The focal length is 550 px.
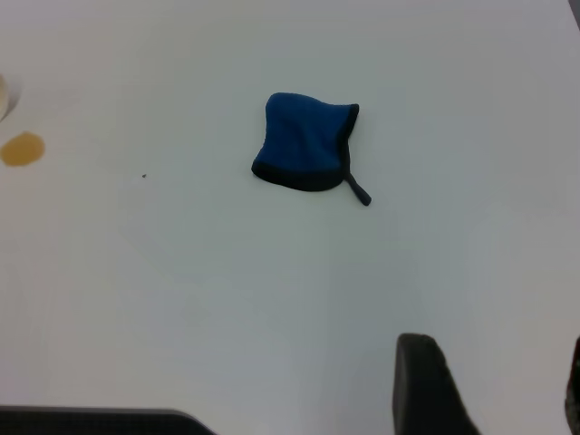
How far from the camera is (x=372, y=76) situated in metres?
0.68

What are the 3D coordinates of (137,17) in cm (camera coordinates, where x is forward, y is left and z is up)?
(74.1, 19.7, 27.3)

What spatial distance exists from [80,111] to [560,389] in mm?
575

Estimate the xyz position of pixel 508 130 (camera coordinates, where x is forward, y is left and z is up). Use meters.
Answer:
(0.627, -0.252, 0.104)

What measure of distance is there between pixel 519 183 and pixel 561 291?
0.12 m

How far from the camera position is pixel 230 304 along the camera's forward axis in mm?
518

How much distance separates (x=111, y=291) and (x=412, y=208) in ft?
1.02

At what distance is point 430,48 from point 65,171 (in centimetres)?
46.4

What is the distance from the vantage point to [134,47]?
2.325 feet

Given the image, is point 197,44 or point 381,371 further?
point 197,44

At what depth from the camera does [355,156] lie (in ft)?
2.00

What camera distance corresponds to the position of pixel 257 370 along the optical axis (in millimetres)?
485

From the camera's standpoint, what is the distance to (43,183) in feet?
1.95

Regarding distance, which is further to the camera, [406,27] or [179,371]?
[406,27]

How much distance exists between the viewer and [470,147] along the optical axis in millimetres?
614

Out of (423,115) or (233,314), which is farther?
(423,115)

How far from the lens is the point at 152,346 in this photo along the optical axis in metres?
0.50

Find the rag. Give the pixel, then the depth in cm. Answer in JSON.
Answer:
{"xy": [304, 142], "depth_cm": 60.1}
